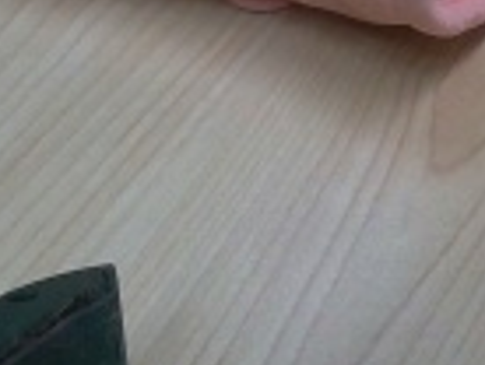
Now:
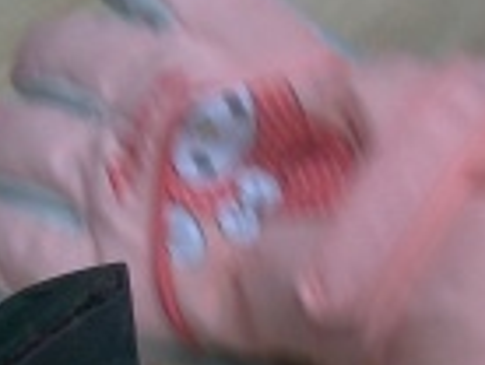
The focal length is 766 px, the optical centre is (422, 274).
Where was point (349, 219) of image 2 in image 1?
out of view
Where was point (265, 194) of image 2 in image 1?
out of view
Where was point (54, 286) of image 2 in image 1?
on the gripper
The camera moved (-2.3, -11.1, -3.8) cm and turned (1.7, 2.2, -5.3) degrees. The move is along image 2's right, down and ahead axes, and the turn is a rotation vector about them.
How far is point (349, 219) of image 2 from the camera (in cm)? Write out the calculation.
In image 1: out of view, so can't triangulate
Depth ≈ 16.0 cm
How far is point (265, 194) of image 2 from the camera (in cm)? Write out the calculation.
In image 1: out of view, so can't triangulate
Depth ≈ 17.9 cm
